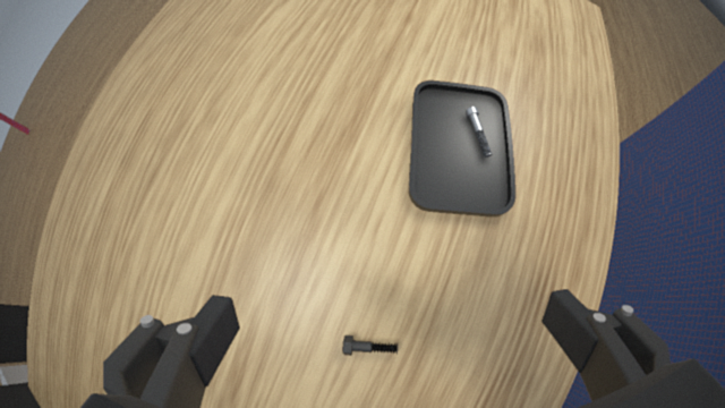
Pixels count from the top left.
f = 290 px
For this frame, decide whether the end effector is aligned with the bolt located at column 366, row 346 to within 5 cm.
No
State the lateral offset of the bolt located at column 478, row 130 with respect to the gripper tips. Give it in cm.
9.4 cm right or so.
Give the up/down error between the gripper's forward axis and the tray located at column 458, row 151, measured in the wrist camera view. Give it in cm.
Offset is 3.6 cm up.
For alignment with pixel column 131, row 309, how should the TCP move across and up or down in its own frame (cm)?
The offset is 28.2 cm left and 12.7 cm down.
